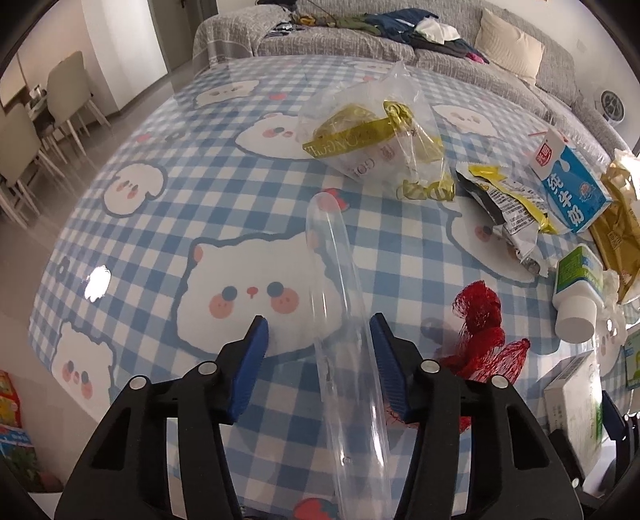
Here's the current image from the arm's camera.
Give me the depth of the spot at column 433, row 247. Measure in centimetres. 15.1cm
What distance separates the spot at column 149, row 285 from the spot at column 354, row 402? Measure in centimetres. 14.9cm
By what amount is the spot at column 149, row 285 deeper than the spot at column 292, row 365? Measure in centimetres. 2.2cm
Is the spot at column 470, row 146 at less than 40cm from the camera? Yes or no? yes
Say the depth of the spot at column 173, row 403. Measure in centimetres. 6.0cm
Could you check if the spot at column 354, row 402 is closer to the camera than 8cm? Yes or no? no
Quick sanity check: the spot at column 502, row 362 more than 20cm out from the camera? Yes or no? no
